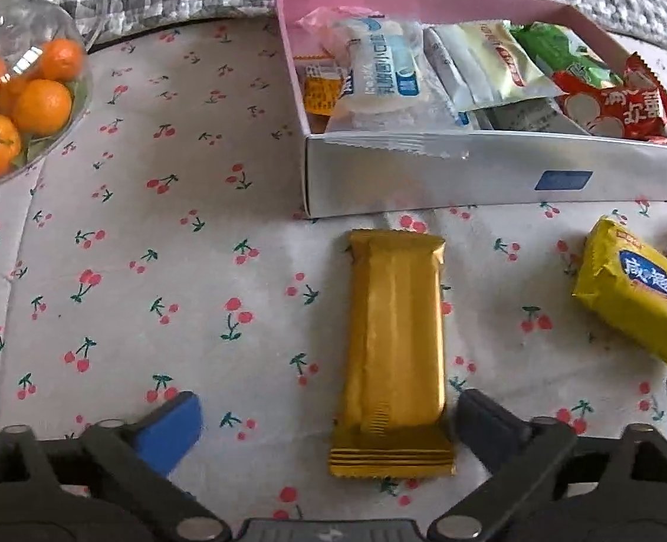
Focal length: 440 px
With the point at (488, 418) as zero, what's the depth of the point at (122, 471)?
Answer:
Estimated -3.8 cm.
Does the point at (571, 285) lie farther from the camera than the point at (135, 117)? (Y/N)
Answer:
N
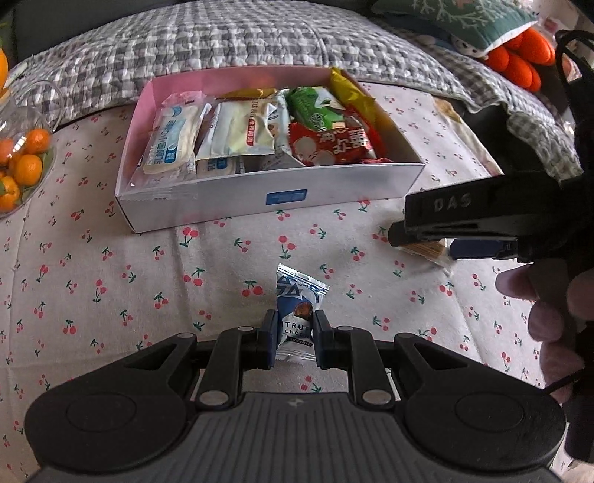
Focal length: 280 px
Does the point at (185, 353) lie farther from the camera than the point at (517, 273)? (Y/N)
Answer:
N
